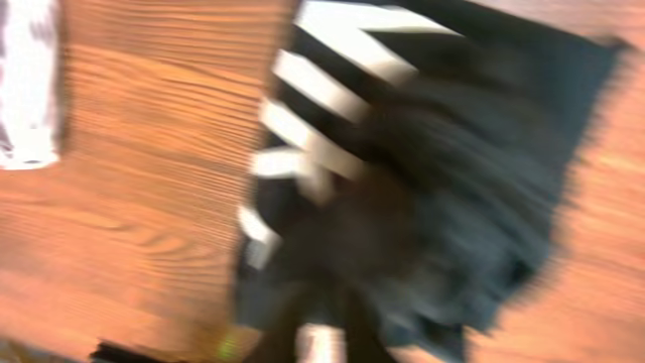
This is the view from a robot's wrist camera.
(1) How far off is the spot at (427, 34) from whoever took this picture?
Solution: The spot at (427, 34) sits about 19.0 cm away.
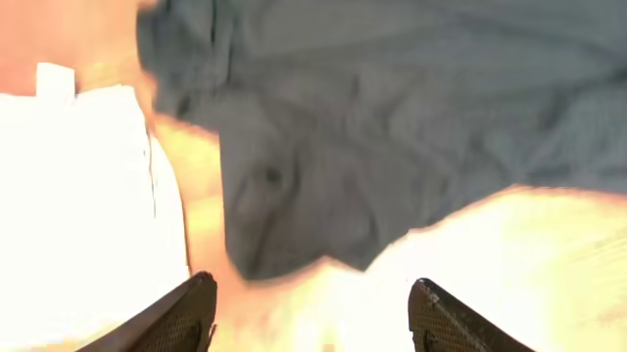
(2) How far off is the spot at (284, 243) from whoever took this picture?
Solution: The spot at (284, 243) sits about 41.7 cm away.
